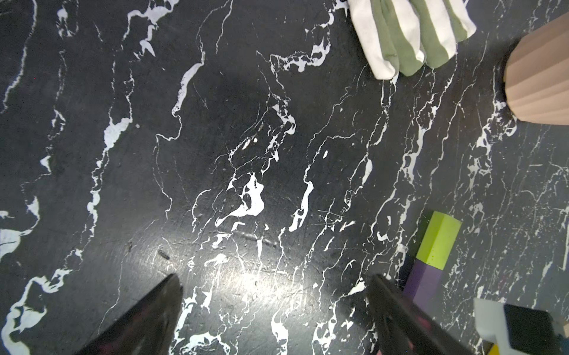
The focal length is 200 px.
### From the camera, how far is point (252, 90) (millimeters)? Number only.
185

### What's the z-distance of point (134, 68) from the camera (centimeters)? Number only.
16.2

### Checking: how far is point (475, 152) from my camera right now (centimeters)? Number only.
25.7

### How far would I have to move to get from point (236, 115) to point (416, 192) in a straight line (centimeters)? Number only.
22.5

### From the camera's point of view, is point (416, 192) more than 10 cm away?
yep

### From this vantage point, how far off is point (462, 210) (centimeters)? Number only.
26.1

